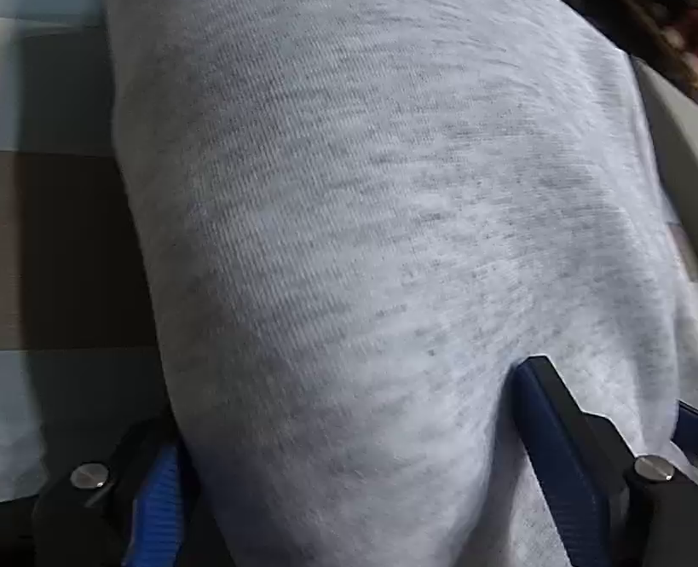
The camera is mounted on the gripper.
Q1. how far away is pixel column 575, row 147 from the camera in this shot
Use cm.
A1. Approximately 14.0 centimeters.

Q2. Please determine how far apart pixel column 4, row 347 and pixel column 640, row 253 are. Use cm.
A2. Around 18.0 centimeters.

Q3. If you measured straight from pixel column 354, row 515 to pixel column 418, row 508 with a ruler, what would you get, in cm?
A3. Approximately 1.2 centimeters.

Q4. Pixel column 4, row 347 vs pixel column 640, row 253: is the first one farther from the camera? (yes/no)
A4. no

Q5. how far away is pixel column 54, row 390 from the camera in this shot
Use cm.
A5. The camera is 11.4 centimeters from pixel column 54, row 390.

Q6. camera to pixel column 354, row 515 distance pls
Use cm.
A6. Close to 8.4 centimeters.

